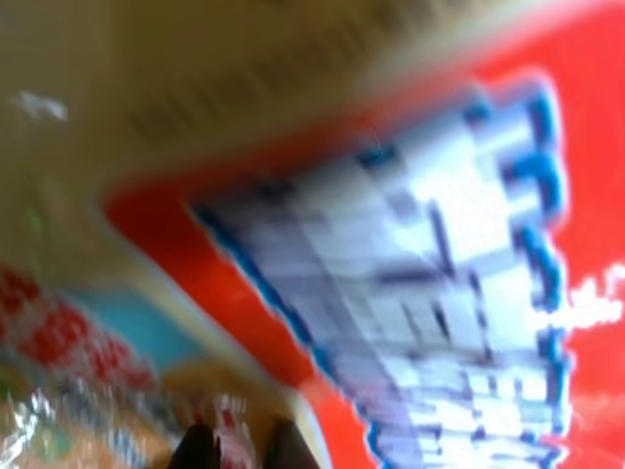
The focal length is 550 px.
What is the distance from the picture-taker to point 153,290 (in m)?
0.081

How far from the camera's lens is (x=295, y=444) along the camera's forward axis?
0.083m

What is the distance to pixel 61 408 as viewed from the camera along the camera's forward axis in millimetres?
87

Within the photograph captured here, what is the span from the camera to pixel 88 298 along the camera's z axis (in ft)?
0.261

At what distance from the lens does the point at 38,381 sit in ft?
0.275
